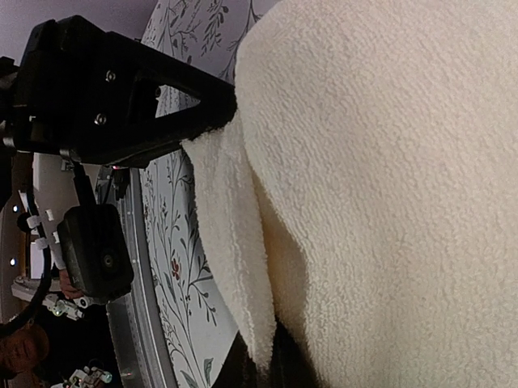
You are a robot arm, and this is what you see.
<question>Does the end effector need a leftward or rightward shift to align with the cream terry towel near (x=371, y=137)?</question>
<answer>right</answer>
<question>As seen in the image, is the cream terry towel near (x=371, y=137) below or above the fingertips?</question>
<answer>above</answer>
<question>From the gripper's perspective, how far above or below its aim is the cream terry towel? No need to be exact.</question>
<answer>up 3 inches</answer>
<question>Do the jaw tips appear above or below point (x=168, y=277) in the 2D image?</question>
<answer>below</answer>
